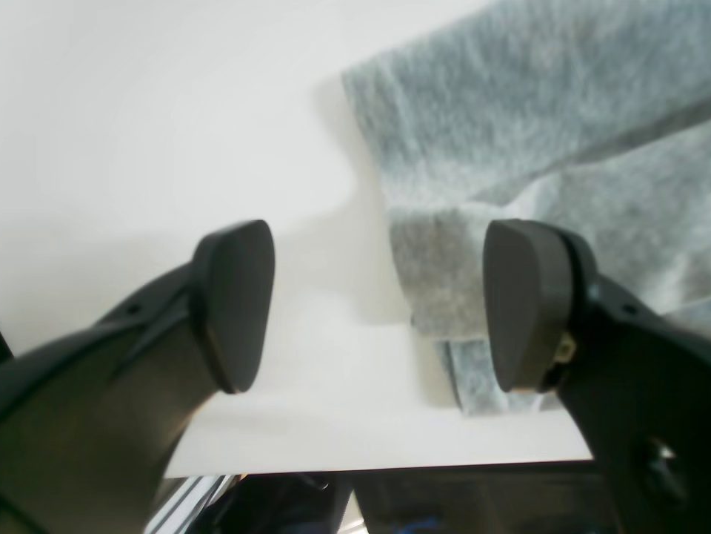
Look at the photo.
Pixel (516, 403): more than 320 millimeters from the lens or not? Answer yes or no.

No

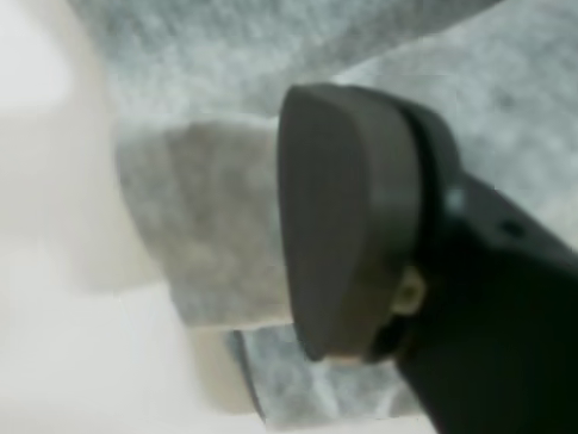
Pixel (161, 417): more than 500 millimeters from the lens or not? Answer yes or no.

No

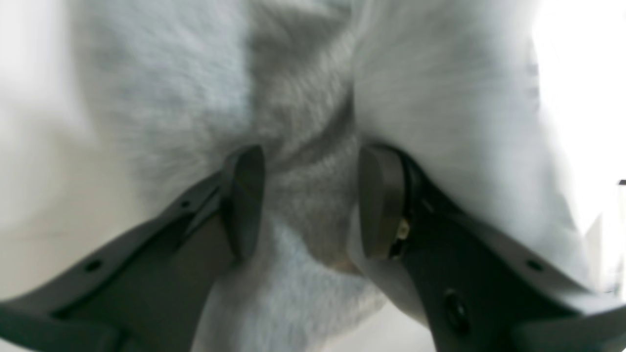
Pixel (414, 248): more than 69 millimeters from the lens or not? Answer yes or no.

Yes

